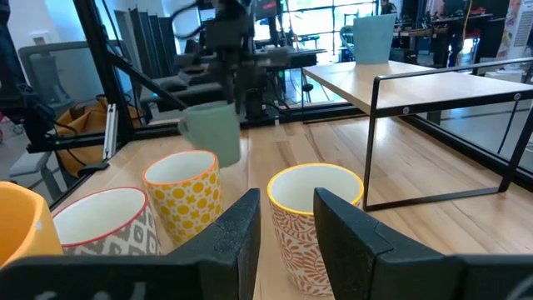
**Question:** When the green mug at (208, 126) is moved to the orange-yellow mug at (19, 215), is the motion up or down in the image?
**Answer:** down

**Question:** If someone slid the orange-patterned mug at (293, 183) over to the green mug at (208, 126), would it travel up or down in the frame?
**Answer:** up

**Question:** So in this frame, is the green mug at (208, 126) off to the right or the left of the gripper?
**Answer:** left

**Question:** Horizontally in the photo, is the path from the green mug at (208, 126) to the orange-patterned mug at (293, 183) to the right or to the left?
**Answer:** right

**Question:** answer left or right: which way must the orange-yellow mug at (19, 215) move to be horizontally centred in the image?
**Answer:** right

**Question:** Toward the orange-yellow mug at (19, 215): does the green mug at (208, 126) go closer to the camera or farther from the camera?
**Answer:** closer

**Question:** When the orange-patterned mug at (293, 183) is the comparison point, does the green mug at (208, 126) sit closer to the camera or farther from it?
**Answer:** farther

